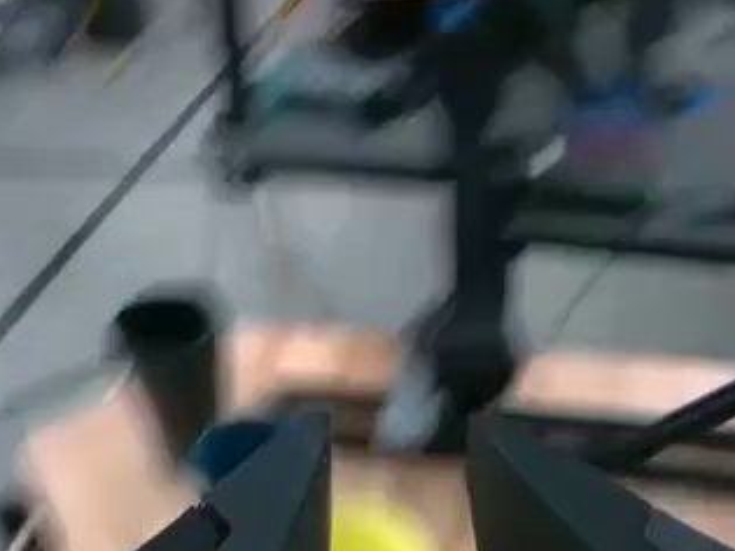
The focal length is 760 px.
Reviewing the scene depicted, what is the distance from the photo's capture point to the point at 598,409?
0.782m

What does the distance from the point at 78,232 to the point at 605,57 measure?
2.877 m

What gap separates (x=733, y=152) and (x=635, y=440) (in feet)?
1.966

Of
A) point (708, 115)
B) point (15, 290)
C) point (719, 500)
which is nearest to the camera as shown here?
point (719, 500)

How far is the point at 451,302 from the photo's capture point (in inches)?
26.17

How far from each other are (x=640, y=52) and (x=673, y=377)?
2.084 feet

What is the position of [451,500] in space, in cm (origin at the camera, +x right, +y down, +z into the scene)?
(7.9, 21.4, 71.4)

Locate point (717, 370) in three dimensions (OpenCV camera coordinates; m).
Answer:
(0.382, 0.104, 0.838)

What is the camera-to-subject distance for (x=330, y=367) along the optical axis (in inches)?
34.01

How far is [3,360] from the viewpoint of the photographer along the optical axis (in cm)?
227.3

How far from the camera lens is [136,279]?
2.617m

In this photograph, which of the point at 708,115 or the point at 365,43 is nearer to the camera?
the point at 365,43

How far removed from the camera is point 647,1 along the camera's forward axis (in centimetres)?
27.4

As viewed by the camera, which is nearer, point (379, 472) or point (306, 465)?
point (306, 465)

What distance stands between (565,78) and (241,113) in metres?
0.785

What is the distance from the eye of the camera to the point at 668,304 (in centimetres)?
218.6

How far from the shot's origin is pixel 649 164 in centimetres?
107.7

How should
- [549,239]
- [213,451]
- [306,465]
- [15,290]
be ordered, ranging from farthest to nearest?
1. [15,290]
2. [549,239]
3. [213,451]
4. [306,465]

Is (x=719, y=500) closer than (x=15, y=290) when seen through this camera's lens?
Yes

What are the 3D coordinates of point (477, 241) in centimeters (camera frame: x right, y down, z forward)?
(9.3, -2.8, 65.4)

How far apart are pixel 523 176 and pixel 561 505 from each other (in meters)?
1.005

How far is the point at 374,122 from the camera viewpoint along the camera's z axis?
1067 mm

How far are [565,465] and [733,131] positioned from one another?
4.065 ft
